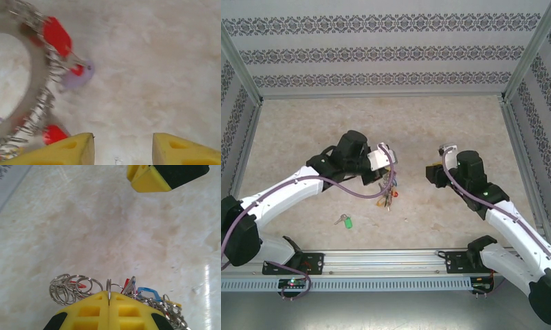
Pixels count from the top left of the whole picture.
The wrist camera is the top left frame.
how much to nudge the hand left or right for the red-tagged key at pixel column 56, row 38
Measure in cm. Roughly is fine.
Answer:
Something like 6 cm left.
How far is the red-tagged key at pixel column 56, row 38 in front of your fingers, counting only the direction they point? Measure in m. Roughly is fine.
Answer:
Something like 0.13 m.
